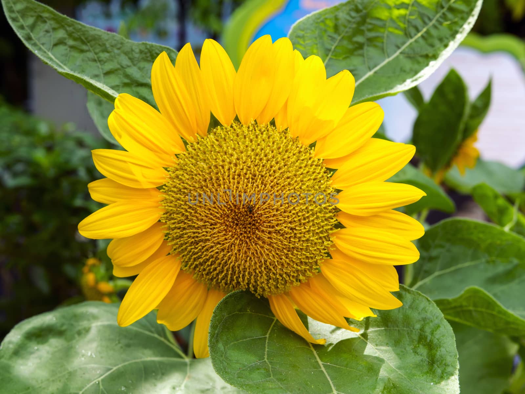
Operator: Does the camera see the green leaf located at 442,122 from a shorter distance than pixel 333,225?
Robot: No.
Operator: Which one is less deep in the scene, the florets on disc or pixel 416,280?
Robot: The florets on disc.
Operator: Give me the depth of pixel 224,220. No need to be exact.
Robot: 297 mm.
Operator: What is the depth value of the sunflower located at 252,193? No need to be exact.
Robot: 295 mm.
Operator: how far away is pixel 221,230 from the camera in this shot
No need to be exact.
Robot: 298 mm.
